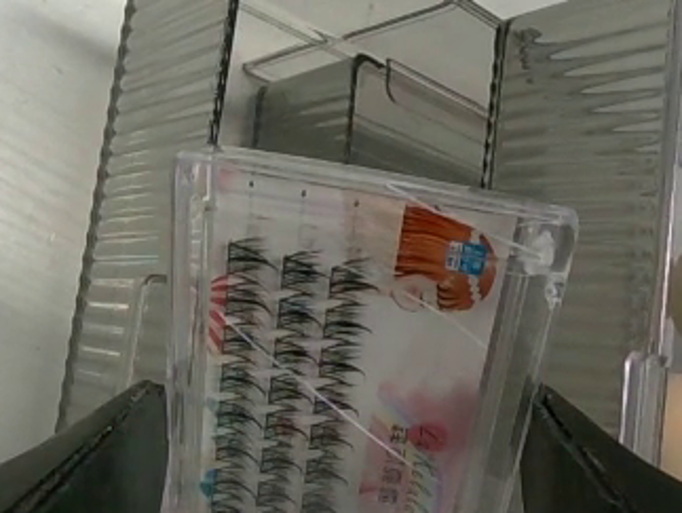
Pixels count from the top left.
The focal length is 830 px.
the dark-rowed palette @ (345,469) distance to camera - 5.8 inches
estimated 3D distance, point (264,136) to the dark-rowed palette @ (345,469) - 6.4 inches
straight-line distance point (581,22) to the drawer box @ (180,110) - 3.7 inches
point (264,136) or the drawer box @ (180,110) in front - the drawer box @ (180,110)
viewer distance to point (423,106) - 9.6 inches
